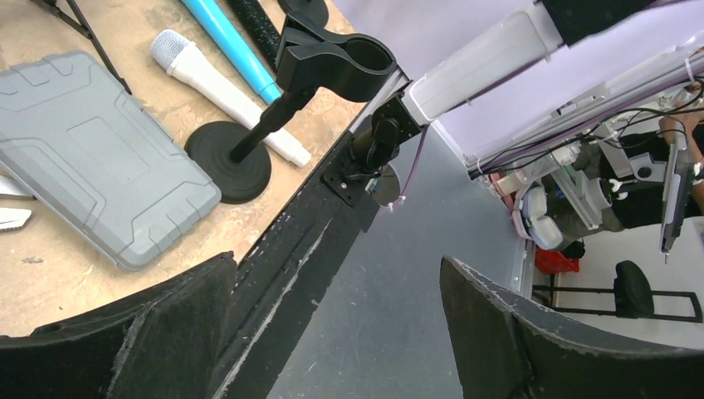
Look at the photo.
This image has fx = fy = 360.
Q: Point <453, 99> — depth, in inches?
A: Somewhere near 17.7 in.
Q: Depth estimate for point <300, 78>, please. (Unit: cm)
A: Point <300, 78> sits about 28.6 cm away.
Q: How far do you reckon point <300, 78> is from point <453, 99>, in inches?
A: They're about 9.3 in apart.
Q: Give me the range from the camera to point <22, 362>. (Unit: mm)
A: Roughly 52 mm.
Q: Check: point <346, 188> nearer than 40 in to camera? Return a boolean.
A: True
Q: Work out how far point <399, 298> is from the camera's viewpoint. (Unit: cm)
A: It's roughly 56.1 cm from the lens.
